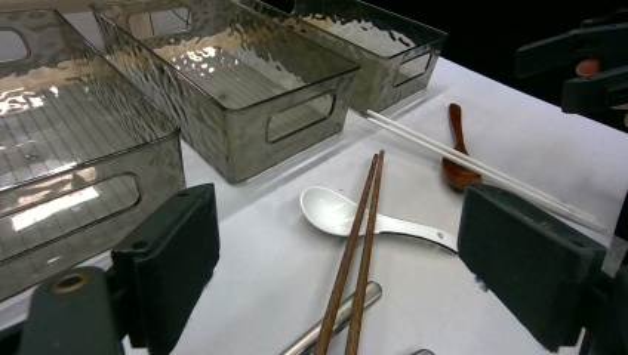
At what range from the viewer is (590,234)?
29.4 centimetres

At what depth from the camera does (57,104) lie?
1.067 ft

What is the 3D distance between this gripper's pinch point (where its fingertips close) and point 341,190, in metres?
0.18

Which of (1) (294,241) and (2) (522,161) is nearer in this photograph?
(1) (294,241)

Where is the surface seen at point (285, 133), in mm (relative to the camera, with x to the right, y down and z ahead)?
(-27, -41, 299)

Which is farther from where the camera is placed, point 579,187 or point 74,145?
point 579,187

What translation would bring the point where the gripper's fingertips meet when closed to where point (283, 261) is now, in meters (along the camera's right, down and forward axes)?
(-0.031, 0.053, 0.120)

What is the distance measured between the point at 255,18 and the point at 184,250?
38.6 centimetres

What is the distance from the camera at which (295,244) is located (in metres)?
0.24

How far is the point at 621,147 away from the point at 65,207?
62.0 centimetres

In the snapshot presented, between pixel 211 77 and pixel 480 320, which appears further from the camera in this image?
pixel 211 77

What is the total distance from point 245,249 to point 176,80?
0.15m

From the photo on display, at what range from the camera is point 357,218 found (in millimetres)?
256

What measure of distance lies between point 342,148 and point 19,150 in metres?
0.29

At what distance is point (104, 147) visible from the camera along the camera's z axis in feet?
0.95

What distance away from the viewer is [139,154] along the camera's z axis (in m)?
0.19

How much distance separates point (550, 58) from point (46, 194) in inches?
14.53

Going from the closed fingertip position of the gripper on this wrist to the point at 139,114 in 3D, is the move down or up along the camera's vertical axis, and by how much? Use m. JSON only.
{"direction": "up", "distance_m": 0.057}

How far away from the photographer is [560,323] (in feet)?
0.22

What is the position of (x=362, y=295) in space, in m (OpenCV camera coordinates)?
(0.031, 0.075, 0.206)

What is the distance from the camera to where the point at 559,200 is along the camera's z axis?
1.062ft

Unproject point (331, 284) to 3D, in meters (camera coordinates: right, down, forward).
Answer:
(0.012, 0.075, 0.225)

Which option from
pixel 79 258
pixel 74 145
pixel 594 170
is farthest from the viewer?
pixel 594 170

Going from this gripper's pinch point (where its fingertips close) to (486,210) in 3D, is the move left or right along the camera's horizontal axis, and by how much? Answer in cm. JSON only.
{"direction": "right", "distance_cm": 3.5}

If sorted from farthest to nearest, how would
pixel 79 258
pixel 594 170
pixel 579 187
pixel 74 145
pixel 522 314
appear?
pixel 594 170
pixel 579 187
pixel 74 145
pixel 79 258
pixel 522 314

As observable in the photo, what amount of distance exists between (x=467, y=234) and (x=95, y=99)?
38.4cm

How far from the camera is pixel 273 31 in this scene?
38.0 centimetres
